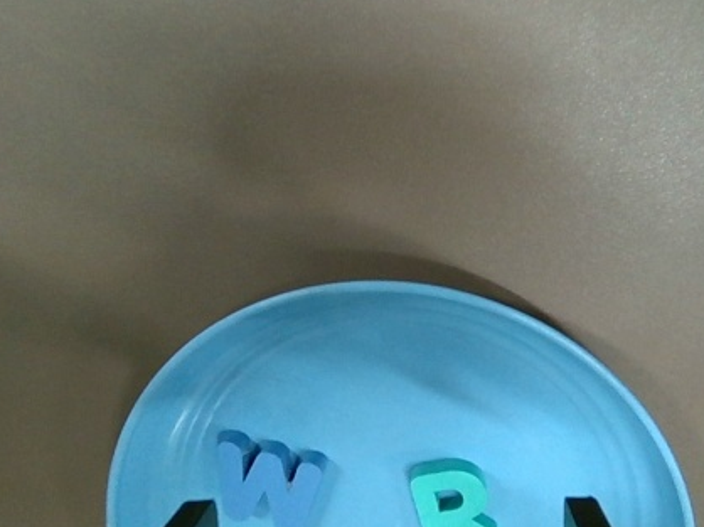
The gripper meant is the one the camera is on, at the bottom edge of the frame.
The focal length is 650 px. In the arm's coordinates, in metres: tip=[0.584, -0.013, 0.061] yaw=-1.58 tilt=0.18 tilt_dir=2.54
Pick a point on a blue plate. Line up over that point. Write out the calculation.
Blue plate: at (388, 377)
Where the gripper would land: (419, 402)
Offset right in the picture ~ -0.011 m
Offset up in the picture ~ 0.009 m
Picture right, in the arm's axes = (cos(yaw), sin(yaw)) = (cos(-1.58), sin(-1.58)) = (-0.009, -1.000)
Picture up, in the arm's axes = (-sin(yaw), cos(yaw)) = (1.000, -0.009)
Move = offset right * picture right + offset up * picture up = -0.011 * (-0.009, -1.000) + 0.009 * (1.000, -0.009) = (0.009, 0.011) m
New position = tip + move = (0.584, -0.013) + (0.009, 0.011) = (0.593, -0.002) m
Length of the move = sqrt(0.009**2 + 0.011**2) = 0.014 m
Lined up to begin with (within 0.02 m)? 0.014 < 0.02, so yes
